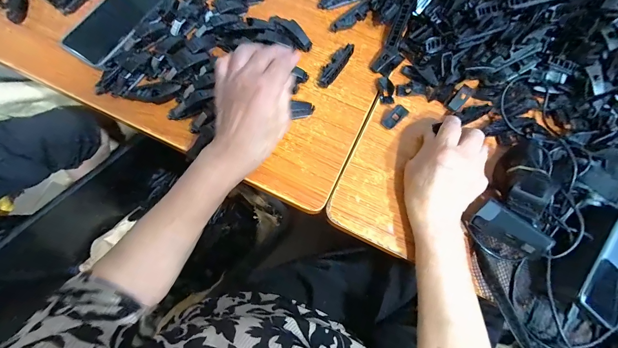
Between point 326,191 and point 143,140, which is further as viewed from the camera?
point 143,140

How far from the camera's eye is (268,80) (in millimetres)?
280

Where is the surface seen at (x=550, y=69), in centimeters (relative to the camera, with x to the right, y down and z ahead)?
(33.5, -14.5, 38.8)

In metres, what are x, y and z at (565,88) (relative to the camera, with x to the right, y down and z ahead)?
(0.359, -0.120, 0.391)

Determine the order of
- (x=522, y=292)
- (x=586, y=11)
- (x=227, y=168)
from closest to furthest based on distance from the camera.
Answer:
1. (x=227, y=168)
2. (x=522, y=292)
3. (x=586, y=11)

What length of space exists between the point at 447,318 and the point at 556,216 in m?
0.169

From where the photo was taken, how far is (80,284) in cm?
27.1

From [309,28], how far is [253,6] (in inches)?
3.71

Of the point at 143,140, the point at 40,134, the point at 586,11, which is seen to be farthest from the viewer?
the point at 143,140

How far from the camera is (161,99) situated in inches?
14.96

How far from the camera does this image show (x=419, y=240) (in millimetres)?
319

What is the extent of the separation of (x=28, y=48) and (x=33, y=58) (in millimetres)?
16

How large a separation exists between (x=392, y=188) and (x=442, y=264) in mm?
104

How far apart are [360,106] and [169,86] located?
261mm

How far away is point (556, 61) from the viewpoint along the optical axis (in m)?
0.387

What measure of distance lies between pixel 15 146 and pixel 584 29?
92.7 cm

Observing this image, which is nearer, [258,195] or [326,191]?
[326,191]

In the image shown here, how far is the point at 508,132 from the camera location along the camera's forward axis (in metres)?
0.377

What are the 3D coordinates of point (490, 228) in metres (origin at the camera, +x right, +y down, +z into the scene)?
(0.203, 0.061, 0.313)

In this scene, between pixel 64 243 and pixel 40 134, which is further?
pixel 64 243

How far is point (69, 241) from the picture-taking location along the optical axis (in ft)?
2.259

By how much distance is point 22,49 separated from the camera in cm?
44.0

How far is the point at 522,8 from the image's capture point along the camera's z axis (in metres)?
0.375
